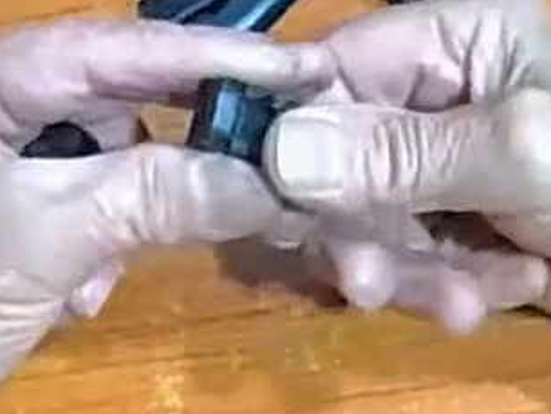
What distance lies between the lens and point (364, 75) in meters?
0.300

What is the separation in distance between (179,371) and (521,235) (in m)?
0.114

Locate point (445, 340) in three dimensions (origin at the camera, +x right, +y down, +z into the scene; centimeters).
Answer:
(4.7, 3.7, 35.0)

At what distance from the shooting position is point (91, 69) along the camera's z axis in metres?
0.283

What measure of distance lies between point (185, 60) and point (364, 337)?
0.352ft

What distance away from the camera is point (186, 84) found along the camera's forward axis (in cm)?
28.1

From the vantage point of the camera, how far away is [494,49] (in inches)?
11.53

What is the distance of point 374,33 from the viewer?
0.299 m

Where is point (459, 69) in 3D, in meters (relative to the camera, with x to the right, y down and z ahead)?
(0.043, -0.032, 0.296)

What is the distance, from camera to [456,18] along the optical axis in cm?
29.7

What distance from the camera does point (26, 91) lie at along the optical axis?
0.939 feet

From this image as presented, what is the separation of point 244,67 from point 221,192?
28mm

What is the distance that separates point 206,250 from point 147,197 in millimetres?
85

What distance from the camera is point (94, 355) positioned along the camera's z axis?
0.354 m

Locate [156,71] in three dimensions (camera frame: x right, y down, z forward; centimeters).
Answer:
(-2.6, -3.0, 28.0)

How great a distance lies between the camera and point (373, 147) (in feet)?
0.907

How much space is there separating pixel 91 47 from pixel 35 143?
0.112 ft

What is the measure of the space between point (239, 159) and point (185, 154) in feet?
0.040
